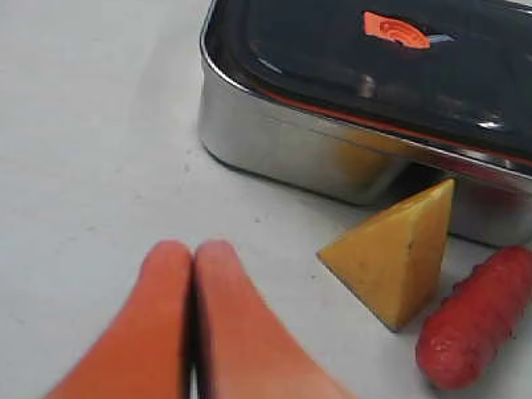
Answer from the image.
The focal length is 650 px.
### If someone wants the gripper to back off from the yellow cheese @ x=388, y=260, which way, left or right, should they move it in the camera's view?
left

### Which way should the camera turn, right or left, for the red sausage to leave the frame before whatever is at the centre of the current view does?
left

